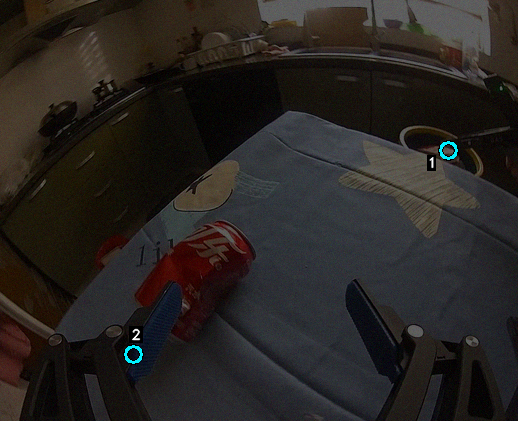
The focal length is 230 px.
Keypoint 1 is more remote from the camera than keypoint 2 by 13 in.
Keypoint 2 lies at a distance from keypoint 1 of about 25 in.
